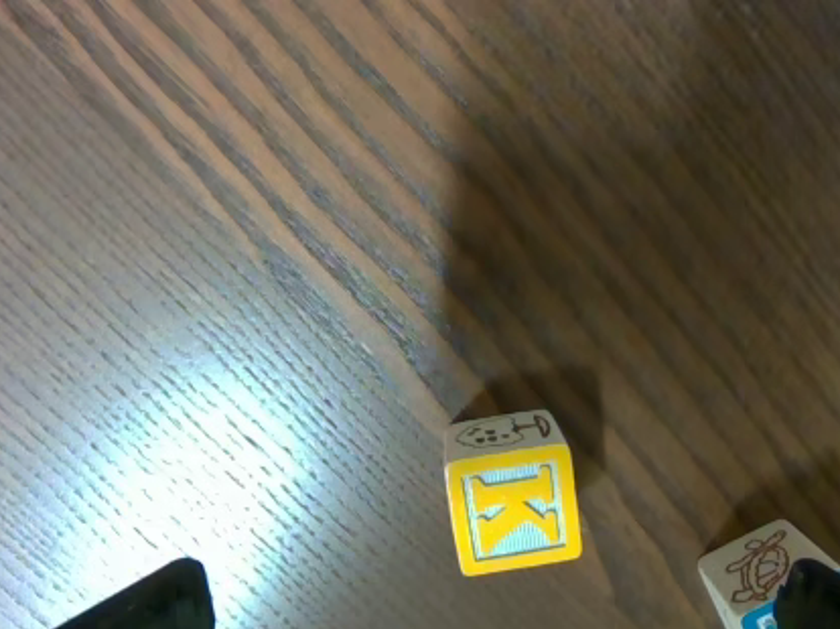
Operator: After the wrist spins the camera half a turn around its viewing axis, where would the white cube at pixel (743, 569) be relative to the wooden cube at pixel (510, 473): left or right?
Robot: left
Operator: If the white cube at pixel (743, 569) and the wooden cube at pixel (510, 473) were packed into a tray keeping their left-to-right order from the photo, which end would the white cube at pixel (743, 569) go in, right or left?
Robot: right
